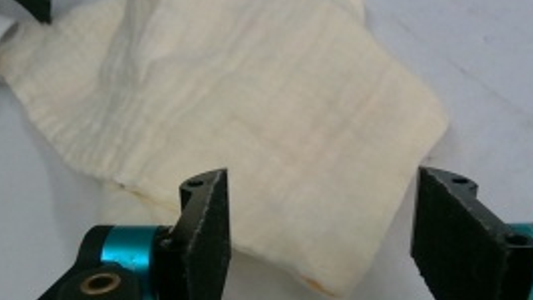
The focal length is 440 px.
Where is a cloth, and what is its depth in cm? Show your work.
Position in the image: (220, 71)
Endpoints: (107, 212), (367, 32)
Apparent span = √((367 - 107)² + (212 - 32)²) = 316 px
Physical span ≈ 13.1 cm
Depth = focal length · physical span / apparent span = 440 · 13.1 / 316 = 18.2 cm
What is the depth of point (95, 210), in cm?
18.3
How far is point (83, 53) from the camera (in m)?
0.246
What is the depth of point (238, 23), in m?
0.200
